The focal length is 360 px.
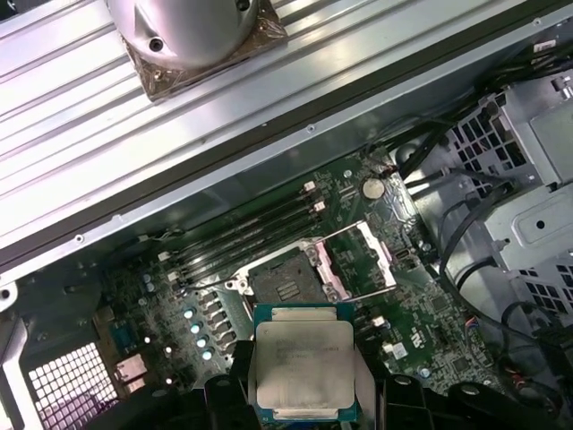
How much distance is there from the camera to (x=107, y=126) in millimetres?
370

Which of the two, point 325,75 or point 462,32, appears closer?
point 462,32

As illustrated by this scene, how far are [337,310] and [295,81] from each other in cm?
27.7

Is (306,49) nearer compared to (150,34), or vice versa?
(150,34)

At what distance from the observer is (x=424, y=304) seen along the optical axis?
0.329 metres

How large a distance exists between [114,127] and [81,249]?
0.723ft

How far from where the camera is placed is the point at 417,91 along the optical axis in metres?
0.203

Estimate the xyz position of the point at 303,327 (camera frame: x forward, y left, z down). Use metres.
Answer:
(0.156, -0.008, 0.047)

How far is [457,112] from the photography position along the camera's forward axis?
0.325 meters

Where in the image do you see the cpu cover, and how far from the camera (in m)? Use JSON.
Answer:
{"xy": [360, 257], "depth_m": 0.333}

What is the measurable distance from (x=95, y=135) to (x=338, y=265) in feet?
0.929

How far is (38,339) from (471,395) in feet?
0.792

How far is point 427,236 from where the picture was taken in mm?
332

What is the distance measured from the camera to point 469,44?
19.2cm

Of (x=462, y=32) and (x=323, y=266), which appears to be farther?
(x=323, y=266)

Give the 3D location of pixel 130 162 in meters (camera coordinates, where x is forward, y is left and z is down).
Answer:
(0.367, 0.160, -0.058)

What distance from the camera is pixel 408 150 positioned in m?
0.354

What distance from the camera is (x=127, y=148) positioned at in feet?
1.207
